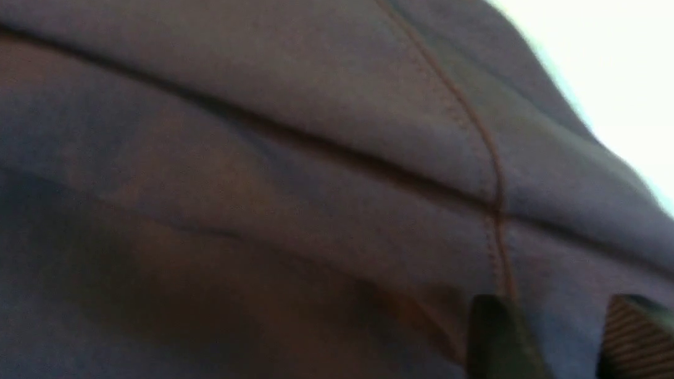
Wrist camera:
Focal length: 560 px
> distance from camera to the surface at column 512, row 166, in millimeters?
123 millimeters
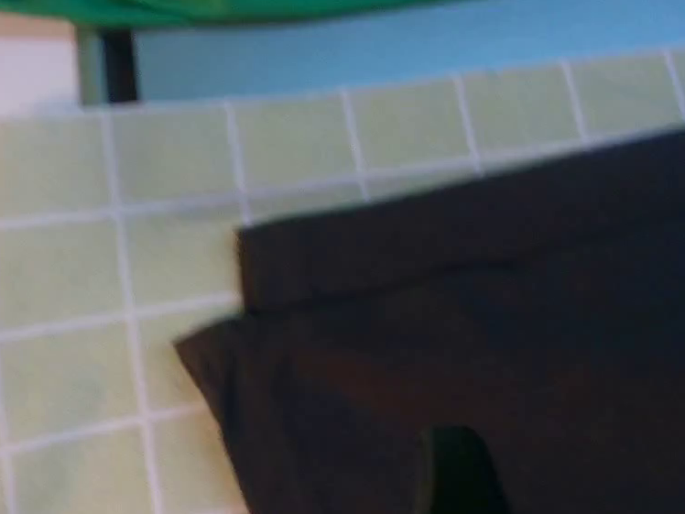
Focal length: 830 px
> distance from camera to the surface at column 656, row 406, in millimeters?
297 millimeters
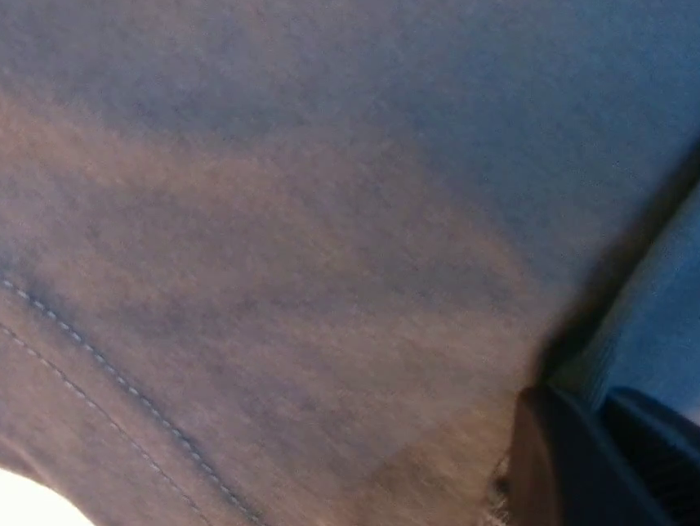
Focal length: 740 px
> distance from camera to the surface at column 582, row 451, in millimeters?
98 millimeters
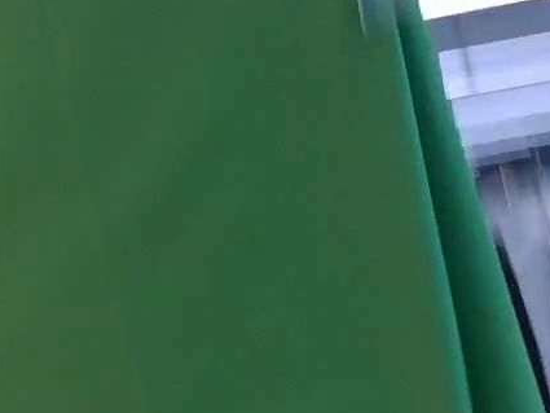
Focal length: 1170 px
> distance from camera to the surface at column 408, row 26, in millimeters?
822 millimeters
